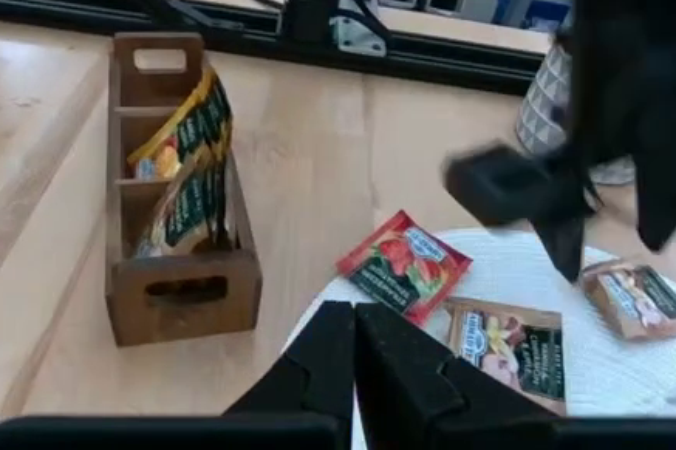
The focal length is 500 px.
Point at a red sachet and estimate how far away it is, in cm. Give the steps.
Location: (401, 265)
Edge pixels: (367, 238), (446, 296)
Apparent span = sqrt((446 - 367)**2 + (296 - 238)**2) = 98 px
Actual span ~ 6.5 cm
Depth = focal length * actual span / apparent span = 500 * 6.5 / 98 = 33.2 cm
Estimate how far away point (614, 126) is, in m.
0.225
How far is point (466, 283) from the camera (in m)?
0.338
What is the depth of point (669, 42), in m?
0.201
